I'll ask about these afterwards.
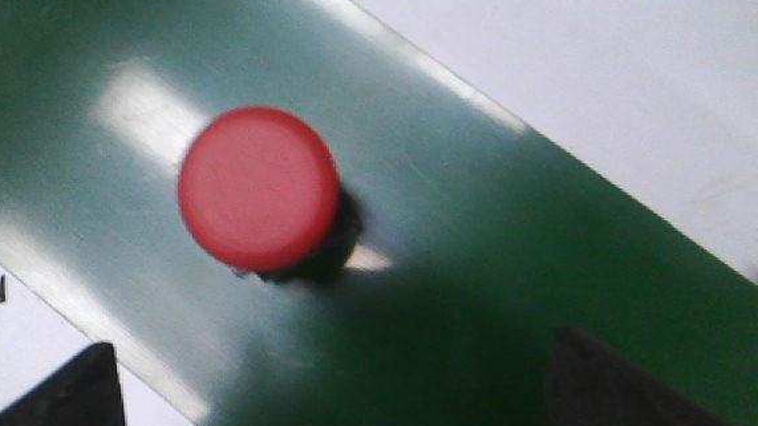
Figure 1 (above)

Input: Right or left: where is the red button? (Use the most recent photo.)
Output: left
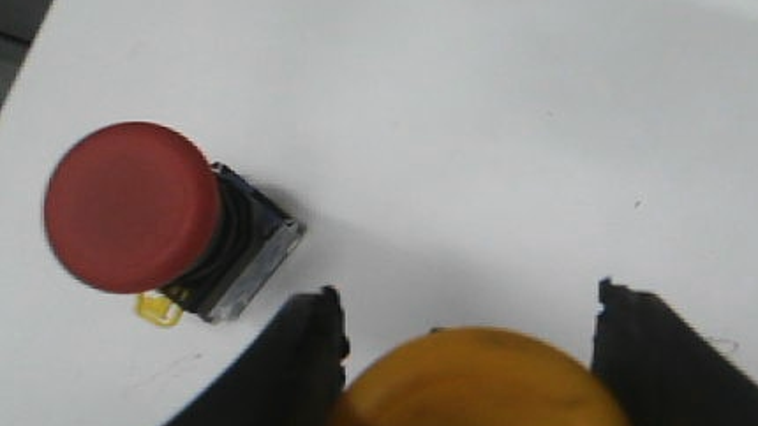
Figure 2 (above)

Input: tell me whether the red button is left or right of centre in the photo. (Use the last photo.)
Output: left
